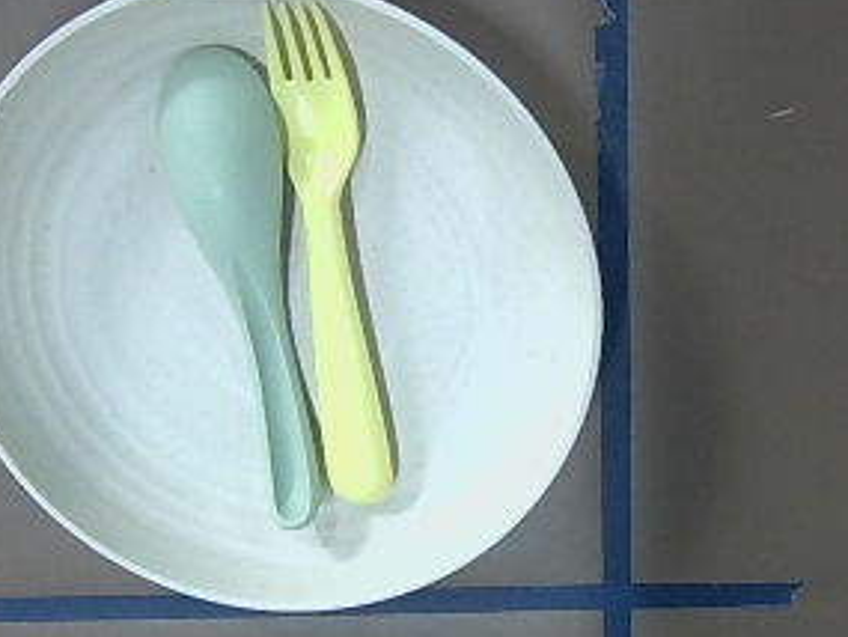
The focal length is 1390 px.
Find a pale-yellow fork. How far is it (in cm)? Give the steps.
Position in the image: (331, 257)
Opposite edges: (303, 0), (369, 505)
Span in the image = √((369 - 303)² + (505 - 0)²) = 509 px
Physical span ≈ 15.7 cm
Distance from the camera = focal length · physical span / span in the image = 1390 · 15.7 / 509 = 42.9 cm
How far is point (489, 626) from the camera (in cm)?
48.7
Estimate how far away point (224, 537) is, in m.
0.461
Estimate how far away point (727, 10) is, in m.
0.408
